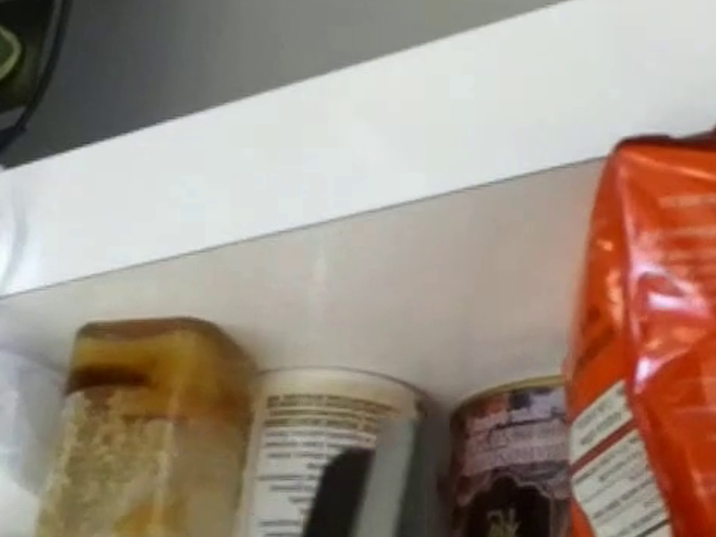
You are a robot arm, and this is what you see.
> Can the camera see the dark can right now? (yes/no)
yes
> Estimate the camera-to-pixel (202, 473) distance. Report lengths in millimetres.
approx. 296 mm
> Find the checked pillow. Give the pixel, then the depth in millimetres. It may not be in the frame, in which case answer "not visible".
not visible
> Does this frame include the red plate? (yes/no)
no
